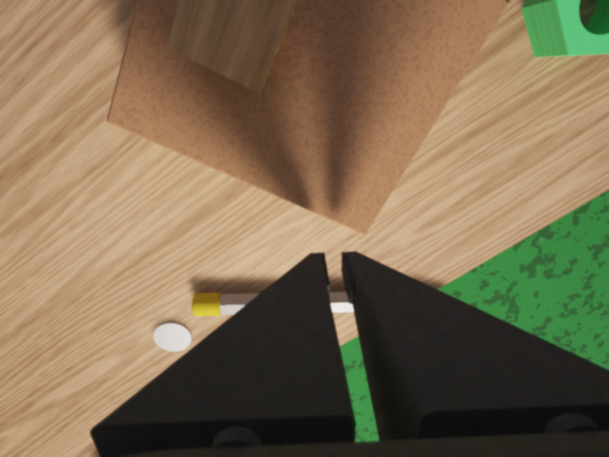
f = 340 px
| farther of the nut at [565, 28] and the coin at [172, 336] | coin |
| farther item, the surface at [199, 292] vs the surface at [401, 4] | surface at [199, 292] |
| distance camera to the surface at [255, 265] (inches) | 6.2 |
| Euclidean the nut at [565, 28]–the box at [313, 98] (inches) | 3.5 |
